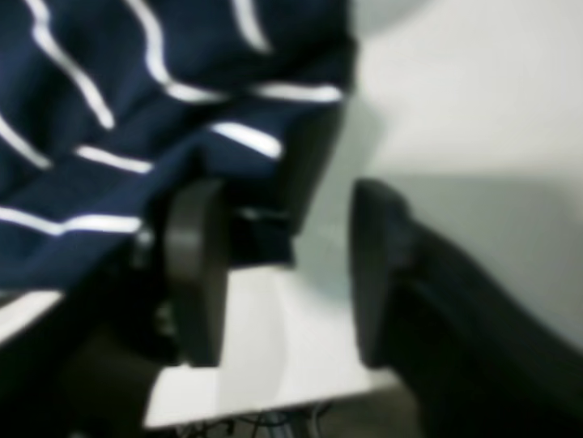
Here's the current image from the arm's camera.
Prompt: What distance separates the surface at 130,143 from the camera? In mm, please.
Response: 116mm

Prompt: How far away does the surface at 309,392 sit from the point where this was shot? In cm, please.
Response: 12.8cm

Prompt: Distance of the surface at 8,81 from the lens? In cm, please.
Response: 13.0cm

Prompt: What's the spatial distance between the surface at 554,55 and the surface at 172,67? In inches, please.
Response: 3.7in

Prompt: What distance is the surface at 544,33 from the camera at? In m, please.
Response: 0.105m

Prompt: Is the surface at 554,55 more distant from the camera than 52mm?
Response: yes

